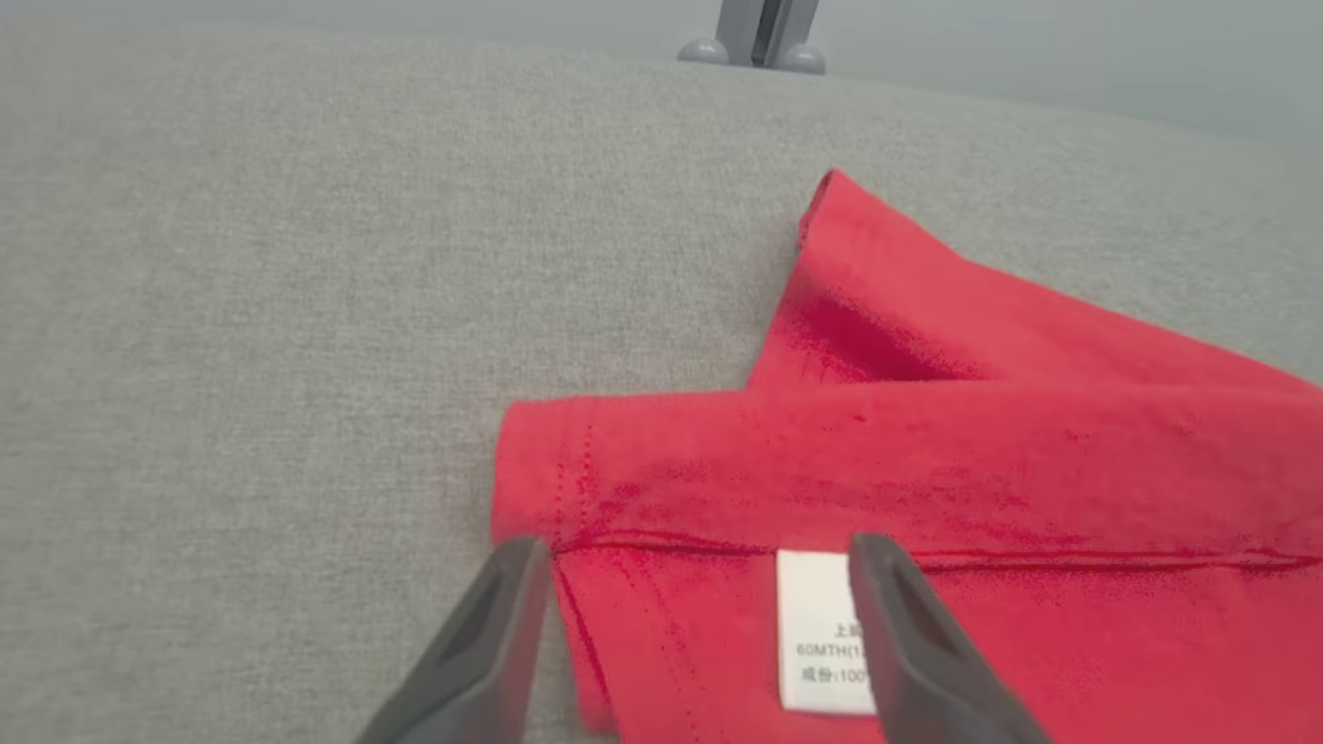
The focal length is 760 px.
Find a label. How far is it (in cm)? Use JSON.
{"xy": [822, 652], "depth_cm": 14.2}
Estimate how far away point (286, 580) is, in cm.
14.4
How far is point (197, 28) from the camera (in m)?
0.26
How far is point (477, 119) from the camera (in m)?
0.25
